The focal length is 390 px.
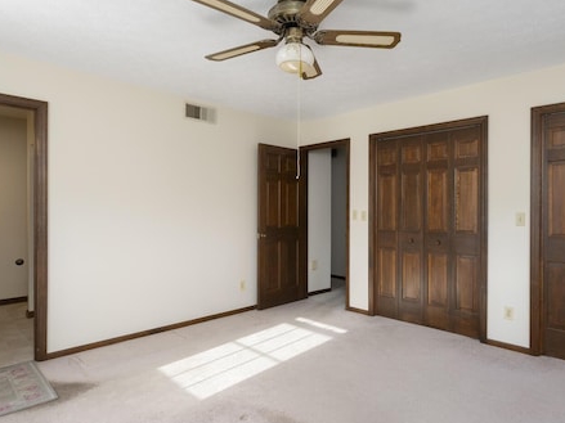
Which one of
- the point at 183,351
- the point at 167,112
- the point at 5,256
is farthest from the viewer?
the point at 5,256

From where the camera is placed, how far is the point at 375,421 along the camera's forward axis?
7.32ft

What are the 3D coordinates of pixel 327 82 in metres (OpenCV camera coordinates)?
(0.42, -1.19, 3.58)

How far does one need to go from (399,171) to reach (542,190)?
1.41m

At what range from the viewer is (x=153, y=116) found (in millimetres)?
3943

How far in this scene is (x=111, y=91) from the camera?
3.68m

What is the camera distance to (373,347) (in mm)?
3383

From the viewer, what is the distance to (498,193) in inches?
133

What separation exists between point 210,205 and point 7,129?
121 inches

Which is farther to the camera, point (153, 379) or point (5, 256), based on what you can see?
point (5, 256)

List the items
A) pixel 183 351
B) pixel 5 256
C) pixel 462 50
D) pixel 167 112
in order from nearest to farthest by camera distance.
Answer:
pixel 462 50 → pixel 183 351 → pixel 167 112 → pixel 5 256

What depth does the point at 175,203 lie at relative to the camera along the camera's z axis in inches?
163

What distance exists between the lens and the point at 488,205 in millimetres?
3436

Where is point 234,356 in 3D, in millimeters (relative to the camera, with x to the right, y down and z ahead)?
(-386, 1208, 3272)

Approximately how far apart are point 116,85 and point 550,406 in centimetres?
422

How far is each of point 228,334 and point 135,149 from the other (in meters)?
1.98

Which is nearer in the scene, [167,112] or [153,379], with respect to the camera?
[153,379]

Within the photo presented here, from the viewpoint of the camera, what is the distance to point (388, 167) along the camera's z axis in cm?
426

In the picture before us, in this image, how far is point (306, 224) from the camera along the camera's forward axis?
5243 millimetres

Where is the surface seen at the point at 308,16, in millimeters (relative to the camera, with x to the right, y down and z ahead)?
(131, -962, 1913)

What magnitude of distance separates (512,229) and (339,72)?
2057 millimetres

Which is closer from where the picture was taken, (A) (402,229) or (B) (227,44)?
(B) (227,44)

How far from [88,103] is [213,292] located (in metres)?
2.24
